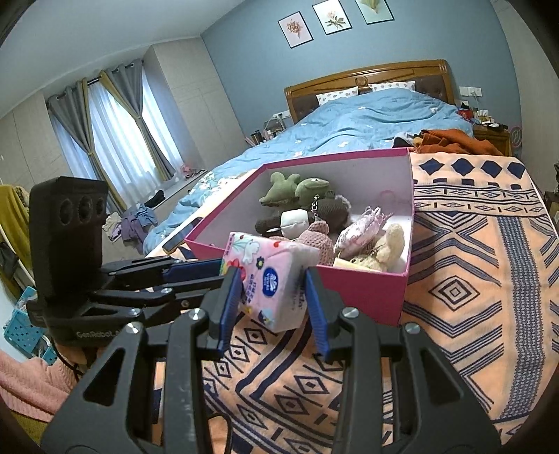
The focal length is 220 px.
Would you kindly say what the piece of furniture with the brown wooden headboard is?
It is a bed.

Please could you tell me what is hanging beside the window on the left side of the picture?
Grey curtains

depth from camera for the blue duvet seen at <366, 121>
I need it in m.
1.21 m

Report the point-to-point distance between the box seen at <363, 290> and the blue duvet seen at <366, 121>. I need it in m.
1.38 m

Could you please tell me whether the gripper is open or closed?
The gripper is partly open, with its fingers on either side of a patterned white item.

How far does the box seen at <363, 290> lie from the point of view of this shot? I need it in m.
0.16 m

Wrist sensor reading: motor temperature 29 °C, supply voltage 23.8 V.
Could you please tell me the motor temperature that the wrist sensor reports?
The motor temperature is 29 °C.

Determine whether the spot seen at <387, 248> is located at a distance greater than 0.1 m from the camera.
yes

